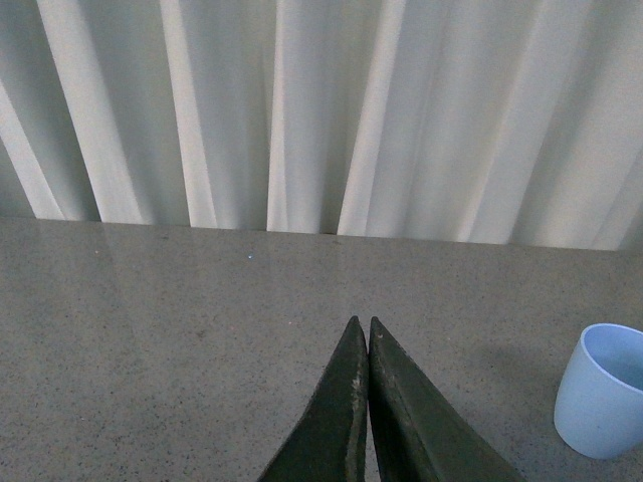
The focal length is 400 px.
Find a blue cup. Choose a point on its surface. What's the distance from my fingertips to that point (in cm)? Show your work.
Where the fingertips would meet: pixel (356, 331), depth ≈ 10.2 cm
Blue cup: pixel (603, 390), depth ≈ 31.0 cm
Forward = object depth - fingertip depth = 31.0 - 10.2 = 20.8 cm
Right of the fingertips ≈ 21.1 cm
Down from the fingertips ≈ 9.0 cm
Distance = √(forward² + right² + down²) = √(20.8² + 21.1² + 9.0²) = 31.0 cm
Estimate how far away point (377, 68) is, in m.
0.512
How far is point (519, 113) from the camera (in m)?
0.543
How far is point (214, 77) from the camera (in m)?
0.540
